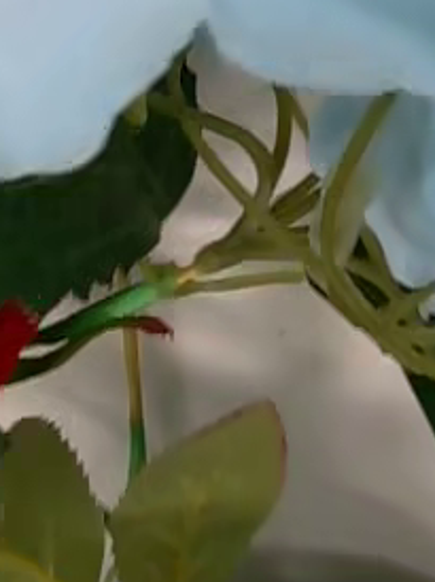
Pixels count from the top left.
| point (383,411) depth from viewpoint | 178 millimeters |
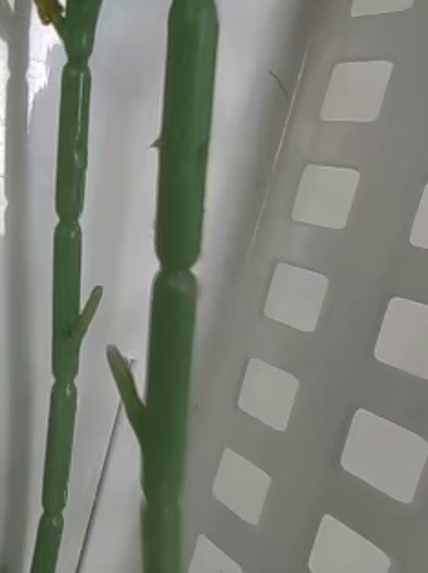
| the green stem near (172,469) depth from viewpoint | 191 millimeters |
